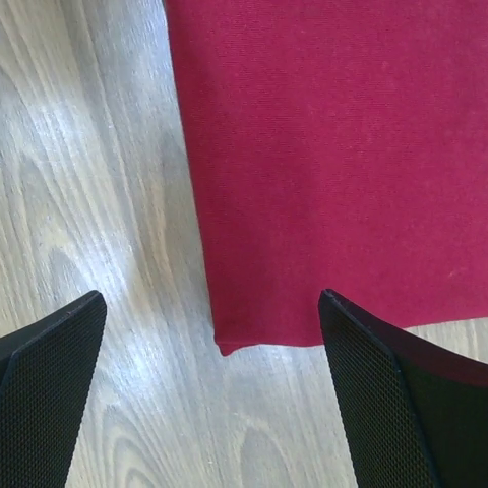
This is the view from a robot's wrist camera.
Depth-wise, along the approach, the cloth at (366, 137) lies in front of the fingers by 69 millimetres.
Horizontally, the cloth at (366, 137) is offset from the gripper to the right.
